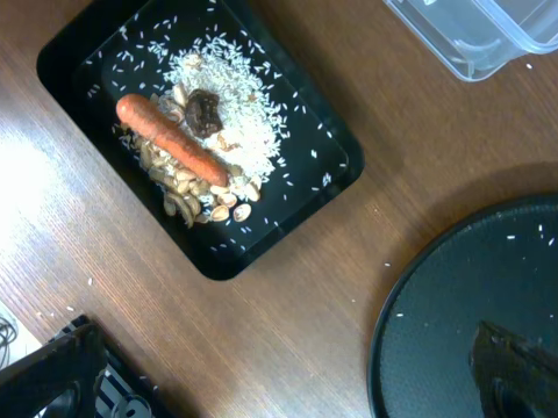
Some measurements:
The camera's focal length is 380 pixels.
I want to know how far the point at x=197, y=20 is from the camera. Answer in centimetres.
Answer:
The point at x=197, y=20 sits about 36.6 centimetres away.
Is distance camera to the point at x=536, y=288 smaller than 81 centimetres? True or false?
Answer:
true
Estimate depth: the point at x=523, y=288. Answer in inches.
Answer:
The camera is 14.5 inches from the point at x=523, y=288.
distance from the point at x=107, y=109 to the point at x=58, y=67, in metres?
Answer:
~0.055 metres
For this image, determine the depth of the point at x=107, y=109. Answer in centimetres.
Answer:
The point at x=107, y=109 sits about 38.1 centimetres away.
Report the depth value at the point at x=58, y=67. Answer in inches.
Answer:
Approximately 14.3 inches.
